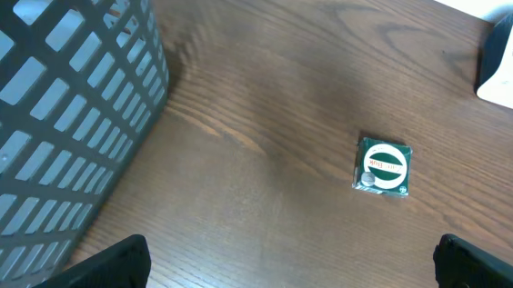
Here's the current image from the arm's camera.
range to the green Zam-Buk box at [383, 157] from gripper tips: 29.6 centimeters.
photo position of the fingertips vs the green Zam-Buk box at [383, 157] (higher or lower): Lower.
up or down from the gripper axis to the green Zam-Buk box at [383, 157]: Down.
